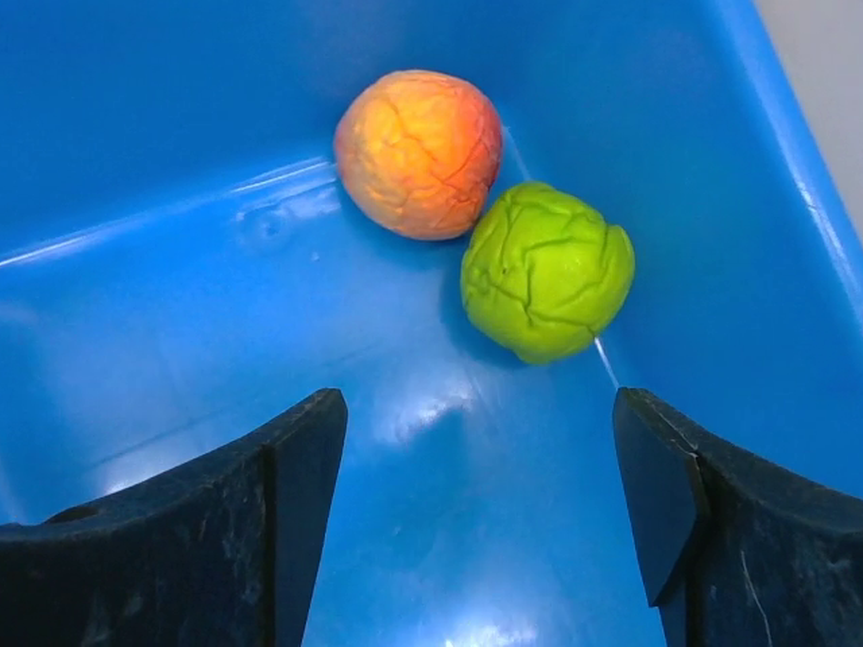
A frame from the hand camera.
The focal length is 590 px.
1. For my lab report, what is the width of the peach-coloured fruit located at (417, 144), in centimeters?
6 cm
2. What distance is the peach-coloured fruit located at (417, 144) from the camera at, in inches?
8 in.
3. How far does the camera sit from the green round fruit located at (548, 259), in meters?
0.21 m from the camera.
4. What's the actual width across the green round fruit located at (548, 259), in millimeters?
Around 63 mm, I'd say.
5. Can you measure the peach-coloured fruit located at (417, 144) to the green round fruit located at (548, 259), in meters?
Roughly 0.06 m in a straight line.
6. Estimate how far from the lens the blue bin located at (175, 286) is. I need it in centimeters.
It's about 23 cm away.
